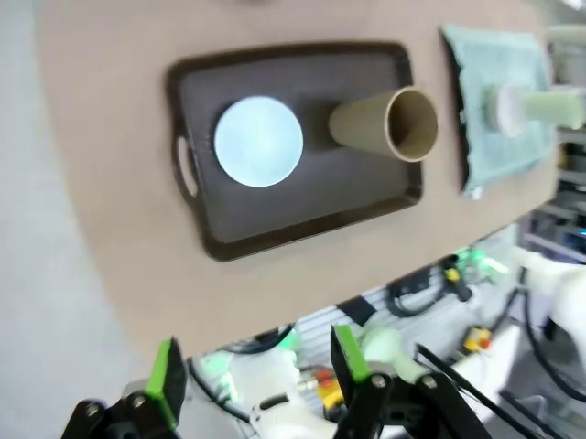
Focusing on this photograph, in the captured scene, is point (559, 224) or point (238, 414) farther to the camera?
point (559, 224)

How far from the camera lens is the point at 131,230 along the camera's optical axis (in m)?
0.441

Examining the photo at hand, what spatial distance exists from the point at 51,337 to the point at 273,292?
1339 millimetres

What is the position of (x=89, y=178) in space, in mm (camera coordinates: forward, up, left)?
(401, 66, 270)

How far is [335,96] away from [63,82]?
0.401 m

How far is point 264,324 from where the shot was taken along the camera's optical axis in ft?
1.825

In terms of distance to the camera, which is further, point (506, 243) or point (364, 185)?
point (506, 243)

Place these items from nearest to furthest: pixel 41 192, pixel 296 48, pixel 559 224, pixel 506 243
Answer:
pixel 296 48, pixel 506 243, pixel 41 192, pixel 559 224

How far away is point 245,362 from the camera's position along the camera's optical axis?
67.4 cm

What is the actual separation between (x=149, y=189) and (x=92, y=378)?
1438 millimetres

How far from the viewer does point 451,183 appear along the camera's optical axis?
0.616m

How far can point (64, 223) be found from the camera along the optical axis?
114.4 cm

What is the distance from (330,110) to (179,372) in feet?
1.469

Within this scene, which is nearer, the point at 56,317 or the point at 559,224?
the point at 56,317

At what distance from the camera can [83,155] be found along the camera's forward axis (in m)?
0.390

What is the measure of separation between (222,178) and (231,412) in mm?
535

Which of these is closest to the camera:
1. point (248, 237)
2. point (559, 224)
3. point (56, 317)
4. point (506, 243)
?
point (248, 237)

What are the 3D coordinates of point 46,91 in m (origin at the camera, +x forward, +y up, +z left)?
(0.343, 0.184, 0.326)

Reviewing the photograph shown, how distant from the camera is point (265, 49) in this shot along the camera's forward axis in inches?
16.14

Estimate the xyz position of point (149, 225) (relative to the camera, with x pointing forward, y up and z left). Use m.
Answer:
(0.448, 0.002, 0.194)

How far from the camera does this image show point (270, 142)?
1.387 ft

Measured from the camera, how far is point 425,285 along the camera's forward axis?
847 millimetres

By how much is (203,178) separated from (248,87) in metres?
0.144
